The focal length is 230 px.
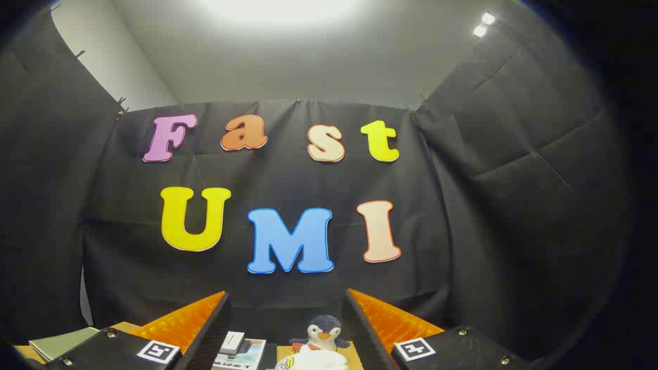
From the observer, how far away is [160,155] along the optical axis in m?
0.922

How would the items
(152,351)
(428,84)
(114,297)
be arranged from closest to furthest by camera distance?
(152,351) < (114,297) < (428,84)

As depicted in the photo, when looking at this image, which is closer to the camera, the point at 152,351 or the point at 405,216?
the point at 152,351

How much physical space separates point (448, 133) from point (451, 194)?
0.324 meters

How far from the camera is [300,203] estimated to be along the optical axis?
0.978m

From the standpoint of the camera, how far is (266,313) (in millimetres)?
769

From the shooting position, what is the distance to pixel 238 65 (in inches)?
87.70

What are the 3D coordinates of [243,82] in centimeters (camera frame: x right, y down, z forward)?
(-99.8, -150.4, 250.8)

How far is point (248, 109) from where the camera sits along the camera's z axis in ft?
3.776

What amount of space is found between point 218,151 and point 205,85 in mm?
2183

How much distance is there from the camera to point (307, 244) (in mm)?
915

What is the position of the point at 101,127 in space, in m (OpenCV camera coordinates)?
(-1.177, -0.409, 0.750)

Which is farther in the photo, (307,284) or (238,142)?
(238,142)

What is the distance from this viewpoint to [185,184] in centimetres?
90.8

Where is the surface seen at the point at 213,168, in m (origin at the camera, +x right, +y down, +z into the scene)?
(-0.527, -0.095, 0.972)

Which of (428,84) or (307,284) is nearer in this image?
(307,284)

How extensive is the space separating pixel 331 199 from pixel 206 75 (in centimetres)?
255.2

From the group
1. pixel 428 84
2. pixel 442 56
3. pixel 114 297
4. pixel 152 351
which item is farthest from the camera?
pixel 428 84

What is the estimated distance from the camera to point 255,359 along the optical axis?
0.440 meters

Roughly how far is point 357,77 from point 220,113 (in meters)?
2.033

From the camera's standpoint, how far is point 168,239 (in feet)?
2.593

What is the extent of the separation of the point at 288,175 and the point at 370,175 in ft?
1.262

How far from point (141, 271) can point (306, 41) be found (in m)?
2.657
